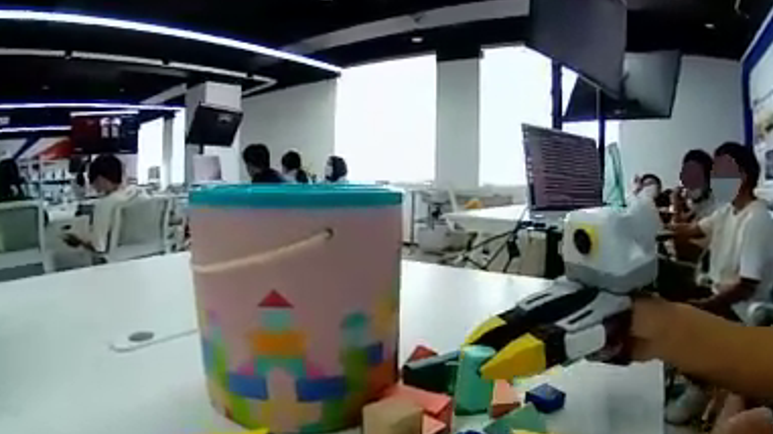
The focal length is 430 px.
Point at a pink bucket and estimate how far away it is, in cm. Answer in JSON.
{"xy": [295, 260], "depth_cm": 30.6}
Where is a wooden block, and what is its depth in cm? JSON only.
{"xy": [394, 422], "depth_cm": 25.8}
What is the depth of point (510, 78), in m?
4.478
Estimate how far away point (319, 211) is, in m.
0.303
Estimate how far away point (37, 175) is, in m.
4.557
